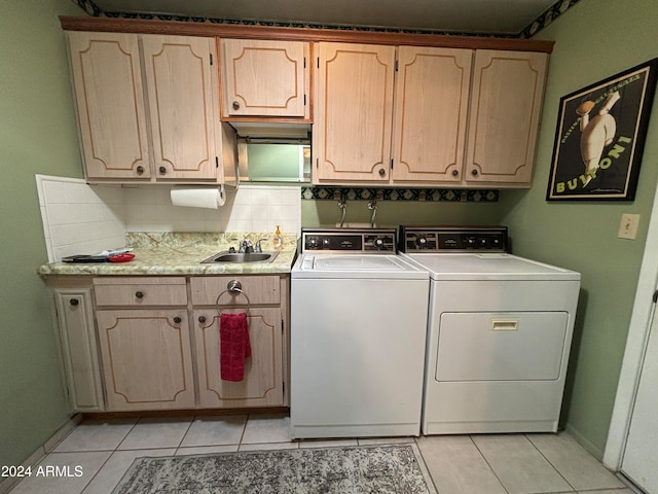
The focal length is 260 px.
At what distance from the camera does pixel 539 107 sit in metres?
1.69

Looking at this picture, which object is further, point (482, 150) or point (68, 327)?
point (482, 150)

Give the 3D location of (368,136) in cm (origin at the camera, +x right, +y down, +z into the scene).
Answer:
(25, -70, 167)

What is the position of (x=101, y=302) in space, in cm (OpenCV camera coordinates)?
(-123, 30, 143)

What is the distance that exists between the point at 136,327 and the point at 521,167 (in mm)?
2561

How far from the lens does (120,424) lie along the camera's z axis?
1.57 m

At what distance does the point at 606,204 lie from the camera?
134 centimetres

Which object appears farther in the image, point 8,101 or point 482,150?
point 482,150

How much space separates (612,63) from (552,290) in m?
1.16

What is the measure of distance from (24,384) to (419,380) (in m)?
1.97

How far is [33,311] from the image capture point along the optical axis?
1.33 m

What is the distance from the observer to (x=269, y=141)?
1.95 m

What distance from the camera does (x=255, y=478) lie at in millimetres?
1261

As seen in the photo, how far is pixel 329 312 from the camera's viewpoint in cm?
135

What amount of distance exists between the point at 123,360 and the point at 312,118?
1.78 meters

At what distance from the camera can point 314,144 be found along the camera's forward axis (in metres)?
1.65

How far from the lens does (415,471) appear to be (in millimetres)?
1298

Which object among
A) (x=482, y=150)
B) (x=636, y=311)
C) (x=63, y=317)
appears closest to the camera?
(x=636, y=311)

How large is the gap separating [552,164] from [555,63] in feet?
2.03

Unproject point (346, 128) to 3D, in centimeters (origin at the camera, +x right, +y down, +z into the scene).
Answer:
(11, -74, 165)

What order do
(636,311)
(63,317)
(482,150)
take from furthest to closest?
(482,150) → (63,317) → (636,311)

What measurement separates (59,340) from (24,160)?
3.10 ft
